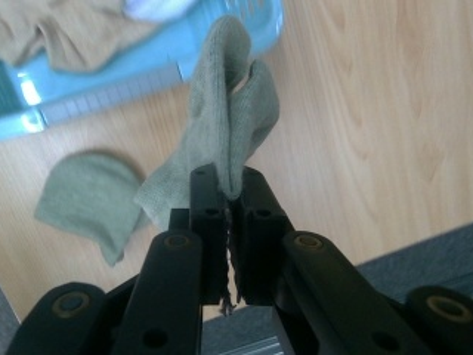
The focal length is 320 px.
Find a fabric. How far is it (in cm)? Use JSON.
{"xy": [86, 206], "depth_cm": 26.1}
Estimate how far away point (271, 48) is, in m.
0.27
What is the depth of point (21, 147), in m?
0.26
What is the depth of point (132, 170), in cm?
27.4
